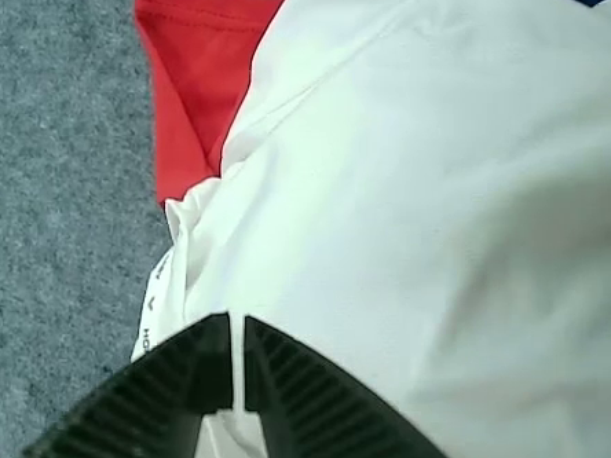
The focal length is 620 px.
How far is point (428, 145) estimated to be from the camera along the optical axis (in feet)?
0.606

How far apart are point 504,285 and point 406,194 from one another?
36mm

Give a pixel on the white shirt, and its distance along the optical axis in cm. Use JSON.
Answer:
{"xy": [460, 211], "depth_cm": 17.5}

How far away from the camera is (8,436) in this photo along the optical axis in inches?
12.64

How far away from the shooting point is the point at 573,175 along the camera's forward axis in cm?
17.3

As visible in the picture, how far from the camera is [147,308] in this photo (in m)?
0.222

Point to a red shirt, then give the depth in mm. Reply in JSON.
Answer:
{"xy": [191, 73], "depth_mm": 273}

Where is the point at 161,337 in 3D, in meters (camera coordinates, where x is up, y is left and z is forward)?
(-0.037, 0.049, 0.208)

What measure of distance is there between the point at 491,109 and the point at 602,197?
3.8 centimetres

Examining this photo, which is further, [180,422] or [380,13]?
[380,13]

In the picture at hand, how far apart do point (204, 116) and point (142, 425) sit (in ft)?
0.640

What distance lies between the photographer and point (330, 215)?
18.8 centimetres

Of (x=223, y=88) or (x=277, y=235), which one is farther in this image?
(x=223, y=88)

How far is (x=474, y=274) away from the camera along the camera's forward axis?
17.2 cm

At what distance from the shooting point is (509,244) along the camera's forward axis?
0.173 meters

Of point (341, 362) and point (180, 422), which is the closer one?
point (180, 422)

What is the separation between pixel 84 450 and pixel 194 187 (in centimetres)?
16.6

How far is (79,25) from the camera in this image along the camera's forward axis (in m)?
0.292

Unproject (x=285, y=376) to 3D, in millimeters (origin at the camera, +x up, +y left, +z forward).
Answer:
(-26, 4, 109)
